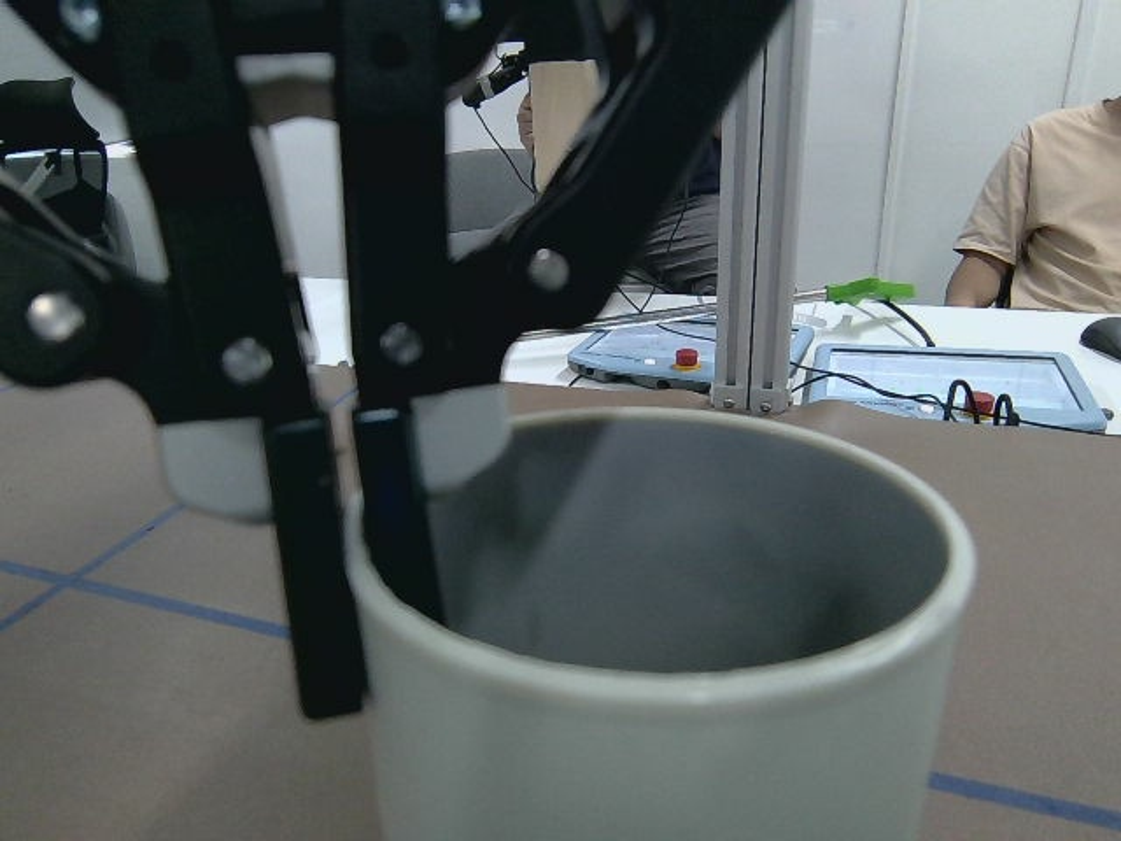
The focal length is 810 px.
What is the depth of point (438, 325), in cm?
10.3
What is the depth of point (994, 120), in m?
2.218
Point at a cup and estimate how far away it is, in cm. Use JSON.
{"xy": [706, 605], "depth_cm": 16.8}
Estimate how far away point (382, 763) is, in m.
0.111
